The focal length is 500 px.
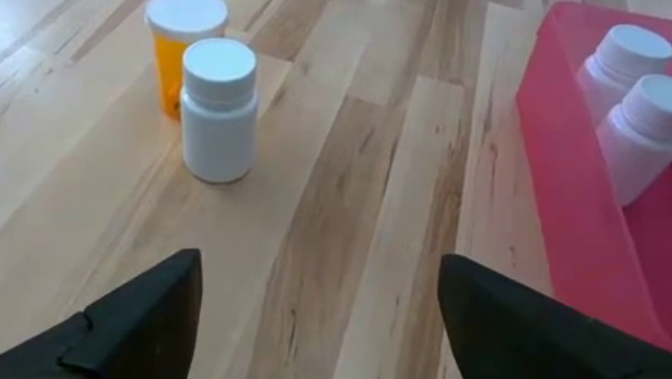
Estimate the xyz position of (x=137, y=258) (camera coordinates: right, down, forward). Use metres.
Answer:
(-0.098, 0.034, 0.236)

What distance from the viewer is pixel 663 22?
1.131 ft

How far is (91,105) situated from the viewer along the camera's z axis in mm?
298

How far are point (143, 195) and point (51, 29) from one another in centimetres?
17.6

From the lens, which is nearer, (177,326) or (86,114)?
(177,326)

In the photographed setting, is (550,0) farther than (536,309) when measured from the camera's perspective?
Yes

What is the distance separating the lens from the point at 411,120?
343 millimetres

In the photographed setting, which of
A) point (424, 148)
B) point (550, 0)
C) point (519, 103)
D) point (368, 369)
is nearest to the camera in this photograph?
point (368, 369)

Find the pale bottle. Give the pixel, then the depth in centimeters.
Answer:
[220,109], 23.9 centimeters

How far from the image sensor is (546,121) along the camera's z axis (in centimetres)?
30.9

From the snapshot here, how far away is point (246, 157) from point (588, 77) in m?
0.218

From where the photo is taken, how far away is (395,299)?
0.250 meters

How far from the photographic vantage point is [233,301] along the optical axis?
23.1cm

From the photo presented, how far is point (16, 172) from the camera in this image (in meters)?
0.254

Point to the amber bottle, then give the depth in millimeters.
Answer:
(181, 43), 260 millimeters

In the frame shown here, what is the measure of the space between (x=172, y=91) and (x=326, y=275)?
143 mm

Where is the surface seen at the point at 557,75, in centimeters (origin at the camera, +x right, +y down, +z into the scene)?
(12.7, -6.6, 30.3)

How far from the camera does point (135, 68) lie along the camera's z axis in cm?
32.8

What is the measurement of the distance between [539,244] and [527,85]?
0.410 feet
